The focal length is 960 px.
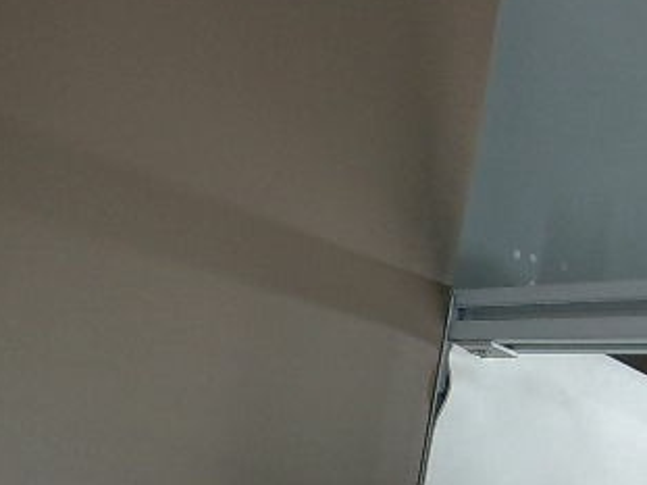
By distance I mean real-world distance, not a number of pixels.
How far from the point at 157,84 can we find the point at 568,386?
0.325m

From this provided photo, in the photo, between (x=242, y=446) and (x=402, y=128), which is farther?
(x=402, y=128)

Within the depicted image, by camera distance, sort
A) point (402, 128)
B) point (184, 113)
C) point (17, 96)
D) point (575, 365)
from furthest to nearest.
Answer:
1. point (575, 365)
2. point (402, 128)
3. point (184, 113)
4. point (17, 96)

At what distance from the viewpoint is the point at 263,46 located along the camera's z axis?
0.460 meters

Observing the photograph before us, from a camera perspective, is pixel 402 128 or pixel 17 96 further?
pixel 402 128

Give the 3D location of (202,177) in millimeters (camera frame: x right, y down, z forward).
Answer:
(-54, -29, 431)

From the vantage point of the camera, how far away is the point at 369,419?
48.9 centimetres

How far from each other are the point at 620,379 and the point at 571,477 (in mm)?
80

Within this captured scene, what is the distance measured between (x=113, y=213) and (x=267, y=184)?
0.084 m

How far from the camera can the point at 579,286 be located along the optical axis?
47.4cm

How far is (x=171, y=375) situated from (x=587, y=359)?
308 mm

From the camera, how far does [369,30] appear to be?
507 millimetres

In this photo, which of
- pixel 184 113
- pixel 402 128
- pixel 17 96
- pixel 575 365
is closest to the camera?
pixel 17 96

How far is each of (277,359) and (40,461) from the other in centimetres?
12.7

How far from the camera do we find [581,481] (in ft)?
1.988

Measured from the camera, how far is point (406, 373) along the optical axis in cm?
50.7

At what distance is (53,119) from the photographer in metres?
0.385

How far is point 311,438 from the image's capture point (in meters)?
0.462

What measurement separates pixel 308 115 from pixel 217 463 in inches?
6.80

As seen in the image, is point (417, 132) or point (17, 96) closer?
point (17, 96)

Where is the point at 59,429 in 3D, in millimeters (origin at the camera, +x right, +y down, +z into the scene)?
(-106, 75, 376)

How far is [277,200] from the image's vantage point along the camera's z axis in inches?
18.04

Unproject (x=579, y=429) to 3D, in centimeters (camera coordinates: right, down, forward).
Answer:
(15.7, 11.6, 60.5)
